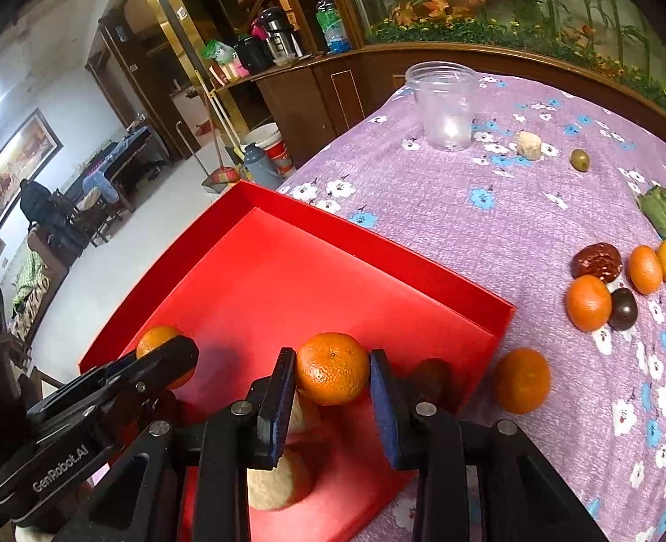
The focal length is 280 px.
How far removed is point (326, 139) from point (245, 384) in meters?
1.441

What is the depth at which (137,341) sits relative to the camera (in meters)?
0.193

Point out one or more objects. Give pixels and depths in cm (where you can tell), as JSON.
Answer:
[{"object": "loose mandarin", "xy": [521, 380], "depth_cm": 9.8}, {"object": "purple flowered tablecloth", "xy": [446, 208], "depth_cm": 20.3}, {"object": "pale chunk", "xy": [528, 144], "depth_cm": 20.3}, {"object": "olive", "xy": [580, 159]}, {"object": "clear plastic cup", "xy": [446, 104]}]

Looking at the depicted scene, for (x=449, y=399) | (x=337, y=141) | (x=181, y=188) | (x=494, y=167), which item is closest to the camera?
(x=449, y=399)

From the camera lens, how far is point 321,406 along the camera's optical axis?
5.33 inches

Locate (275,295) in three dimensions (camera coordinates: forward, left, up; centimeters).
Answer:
(18.6, 3.9, -1.6)

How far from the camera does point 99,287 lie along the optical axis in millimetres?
1852

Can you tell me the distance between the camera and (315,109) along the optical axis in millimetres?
1229

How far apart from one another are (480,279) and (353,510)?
0.506ft

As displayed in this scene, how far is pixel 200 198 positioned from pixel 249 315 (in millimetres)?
2201

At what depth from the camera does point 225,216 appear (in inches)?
9.05

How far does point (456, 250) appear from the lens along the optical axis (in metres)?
0.178

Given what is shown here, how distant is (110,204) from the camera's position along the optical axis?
2363 mm

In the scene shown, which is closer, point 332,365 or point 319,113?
point 332,365

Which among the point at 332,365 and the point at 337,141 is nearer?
the point at 332,365

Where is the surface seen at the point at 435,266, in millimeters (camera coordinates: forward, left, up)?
(135, -53, 3)

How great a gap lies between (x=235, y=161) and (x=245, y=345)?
6.794 feet

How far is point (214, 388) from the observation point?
0.510 ft
